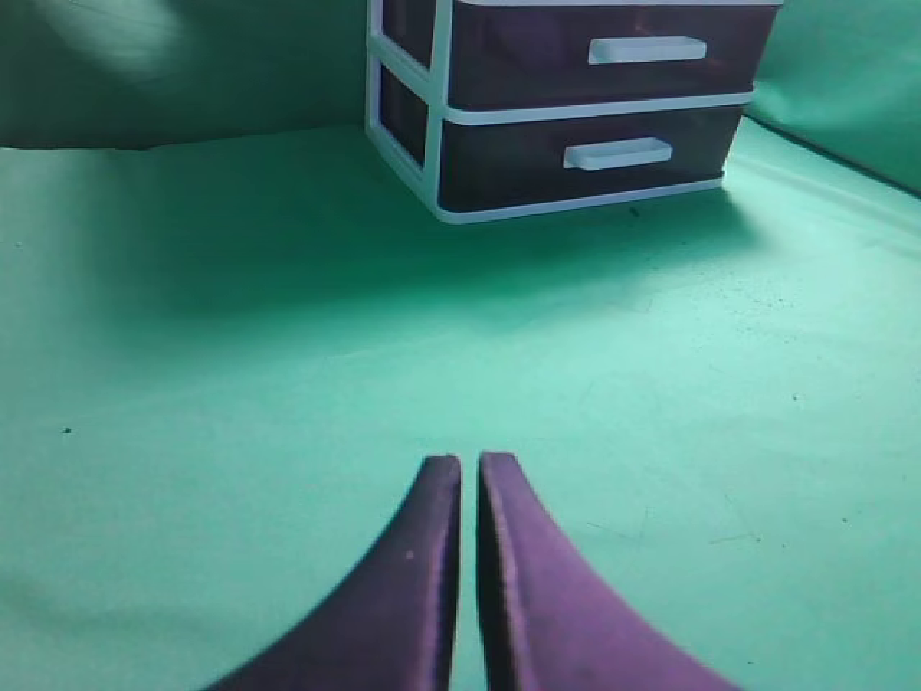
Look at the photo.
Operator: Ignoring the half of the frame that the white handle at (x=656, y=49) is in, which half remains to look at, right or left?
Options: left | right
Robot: left
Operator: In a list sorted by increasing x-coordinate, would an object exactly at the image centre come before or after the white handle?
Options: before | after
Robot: before
